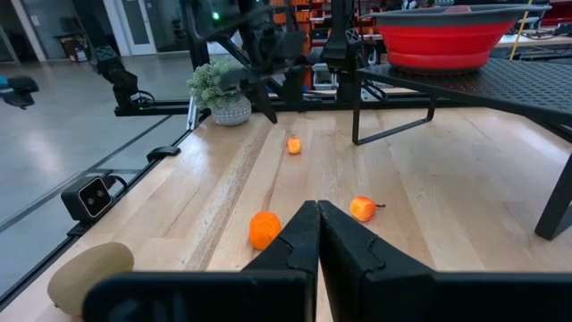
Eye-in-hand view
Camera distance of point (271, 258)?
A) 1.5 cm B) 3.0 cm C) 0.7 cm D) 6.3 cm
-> D)
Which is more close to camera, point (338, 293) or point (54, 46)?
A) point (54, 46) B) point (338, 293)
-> B)
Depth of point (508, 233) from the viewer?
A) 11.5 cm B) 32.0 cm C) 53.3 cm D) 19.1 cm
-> B)
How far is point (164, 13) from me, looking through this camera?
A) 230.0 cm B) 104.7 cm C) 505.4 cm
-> C)
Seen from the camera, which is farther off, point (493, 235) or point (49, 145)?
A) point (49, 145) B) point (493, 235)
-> A)
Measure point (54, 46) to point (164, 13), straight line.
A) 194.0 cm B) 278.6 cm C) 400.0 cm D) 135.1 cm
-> A)
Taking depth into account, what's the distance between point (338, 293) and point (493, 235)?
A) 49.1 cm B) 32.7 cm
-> B)
